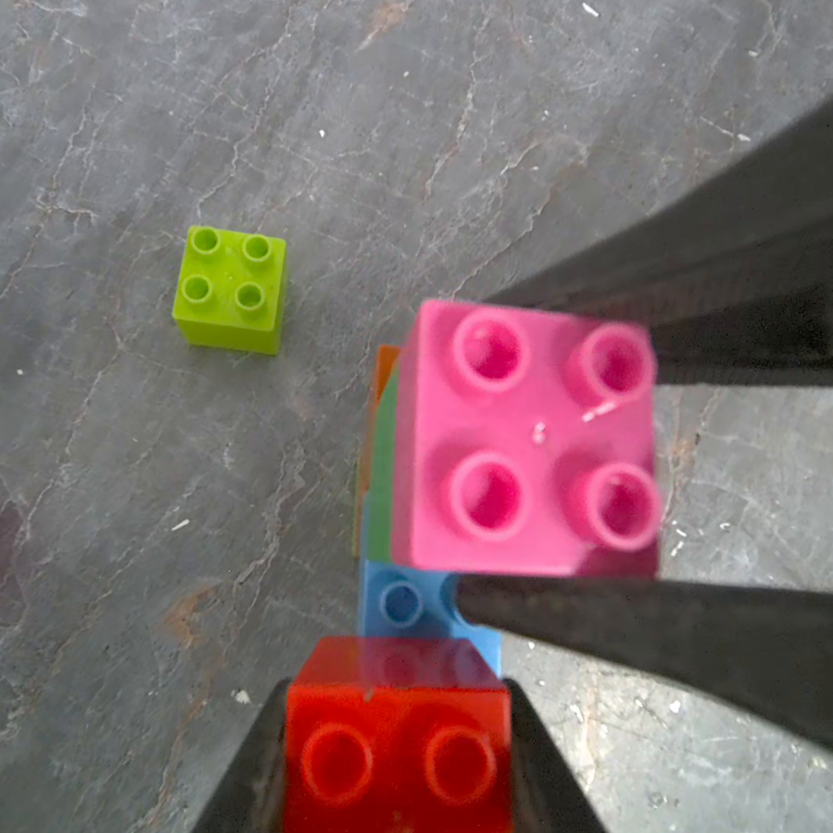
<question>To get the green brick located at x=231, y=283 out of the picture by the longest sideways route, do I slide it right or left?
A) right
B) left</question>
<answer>A) right</answer>
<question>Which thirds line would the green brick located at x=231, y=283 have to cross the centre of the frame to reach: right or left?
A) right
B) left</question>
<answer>A) right</answer>
